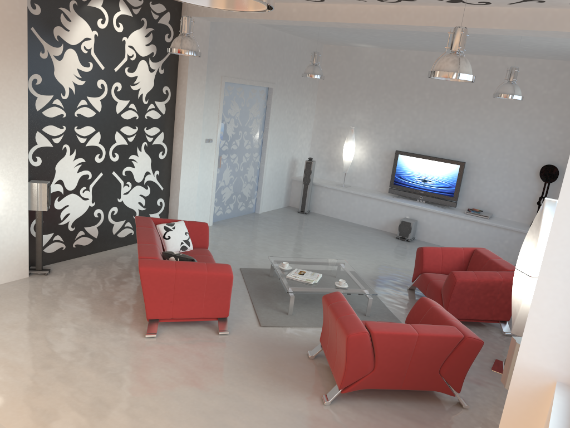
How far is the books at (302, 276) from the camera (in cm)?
601.0
